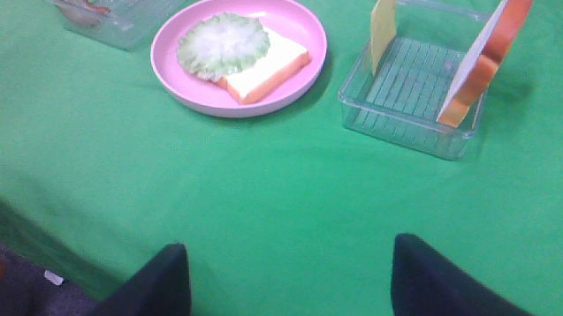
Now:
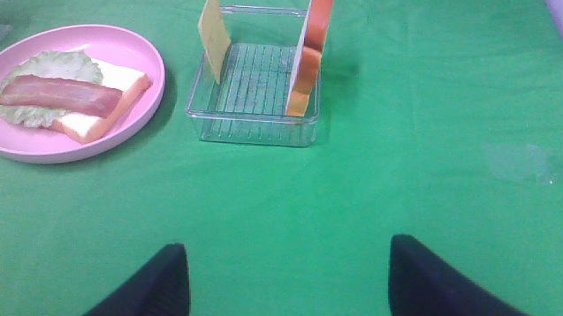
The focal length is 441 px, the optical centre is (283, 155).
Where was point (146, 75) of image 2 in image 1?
[308, 52]
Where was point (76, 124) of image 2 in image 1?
[239, 85]
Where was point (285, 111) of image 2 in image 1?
[438, 118]
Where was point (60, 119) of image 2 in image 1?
[227, 77]
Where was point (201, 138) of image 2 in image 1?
[345, 125]
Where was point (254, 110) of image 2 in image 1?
[404, 109]
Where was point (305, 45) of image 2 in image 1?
[483, 53]
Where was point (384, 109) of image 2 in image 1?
[551, 142]
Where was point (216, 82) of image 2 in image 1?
[372, 72]
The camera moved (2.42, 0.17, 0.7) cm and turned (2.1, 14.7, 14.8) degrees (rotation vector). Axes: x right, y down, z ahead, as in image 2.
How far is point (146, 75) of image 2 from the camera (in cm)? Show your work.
Match in image 1: (308, 52)
Lens distortion: small
Corrected for the turn = (308, 52) rotated by (-2.1, -14.7, -14.8) degrees = (169, 78)
Parallax in x = 169 − 146 = 23 px
Pixels from centre = 169 − 283 = -114 px
Depth = (focal length × move right − pixels from centre × move ahead) ÷ parallax = (441 × 2.42 − (-114) × 0.7) ÷ 23 = (1067.22 − (-79.8)) ÷ 23 = 1147.02 ÷ 23 = 49.9 cm
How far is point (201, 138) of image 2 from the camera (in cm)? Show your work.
Match in image 1: (345, 125)
Lens distortion: small
Corrected for the turn = (345, 125) rotated by (-2.1, -14.7, -14.8) degrees = (225, 141)
Parallax in x = 225 − 201 = 24 px
Pixels from centre = 225 − 283 = -58 px
Depth = (focal length × move right − pixels from centre × move ahead) ÷ parallax = (441 × 2.42 − (-58) × 0.7) ÷ 24 = (1067.22 − (-40.6)) ÷ 24 = 1107.82 ÷ 24 = 46.2 cm
